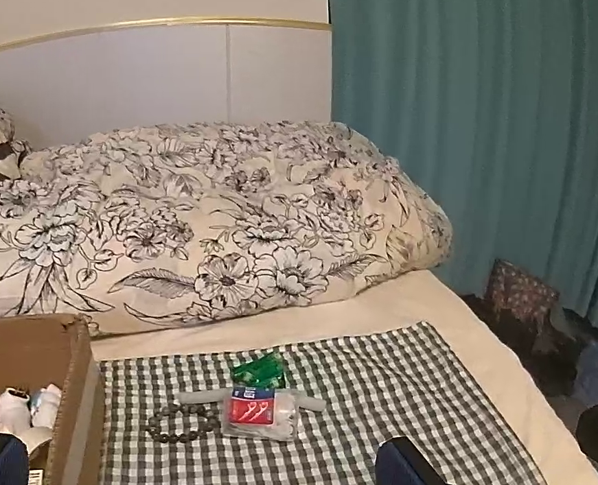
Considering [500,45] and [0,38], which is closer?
[0,38]

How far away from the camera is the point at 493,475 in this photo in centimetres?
40.9

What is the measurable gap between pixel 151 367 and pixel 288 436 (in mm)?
234

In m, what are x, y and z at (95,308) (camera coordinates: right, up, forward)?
(-0.308, -0.095, 0.585)

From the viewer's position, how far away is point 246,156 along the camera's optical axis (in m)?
0.911

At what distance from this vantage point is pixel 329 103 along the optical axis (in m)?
1.366

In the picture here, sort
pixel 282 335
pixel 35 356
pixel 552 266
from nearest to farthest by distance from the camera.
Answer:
1. pixel 35 356
2. pixel 282 335
3. pixel 552 266

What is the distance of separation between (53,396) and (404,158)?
1414mm

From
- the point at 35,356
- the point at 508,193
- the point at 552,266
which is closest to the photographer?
the point at 35,356

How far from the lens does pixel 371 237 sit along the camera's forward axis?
0.810 metres

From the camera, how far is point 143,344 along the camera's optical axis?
0.610m

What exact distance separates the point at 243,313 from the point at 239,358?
0.343 ft

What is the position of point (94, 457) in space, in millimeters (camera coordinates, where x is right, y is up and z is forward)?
(-200, -214, 348)

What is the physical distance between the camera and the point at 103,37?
1.106m

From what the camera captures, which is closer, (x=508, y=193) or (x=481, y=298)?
(x=508, y=193)

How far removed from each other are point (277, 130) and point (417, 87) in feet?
2.482

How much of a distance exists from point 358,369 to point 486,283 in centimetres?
160.5

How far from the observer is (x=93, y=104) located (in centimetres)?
117.0

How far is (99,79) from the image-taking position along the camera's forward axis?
1150mm

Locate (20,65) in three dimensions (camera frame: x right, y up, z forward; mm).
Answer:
(-824, 614, 1052)

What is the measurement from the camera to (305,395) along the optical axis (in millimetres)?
539

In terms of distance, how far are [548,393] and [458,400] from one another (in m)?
1.329

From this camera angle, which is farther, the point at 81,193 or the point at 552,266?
the point at 552,266
